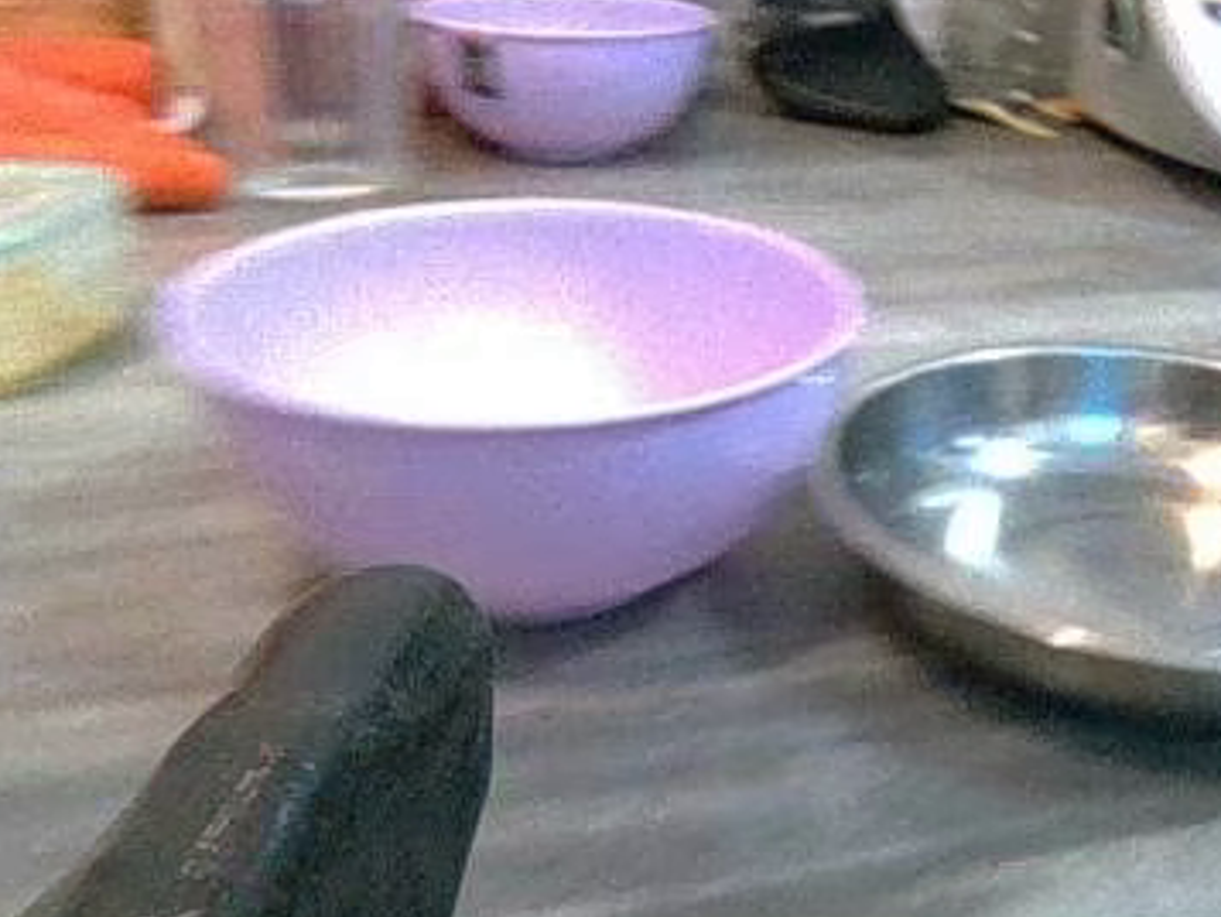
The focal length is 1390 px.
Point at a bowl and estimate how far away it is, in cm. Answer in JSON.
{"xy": [504, 381], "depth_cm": 34.4}
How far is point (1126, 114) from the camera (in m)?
0.682
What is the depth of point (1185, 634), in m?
0.304
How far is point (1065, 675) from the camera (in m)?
0.266
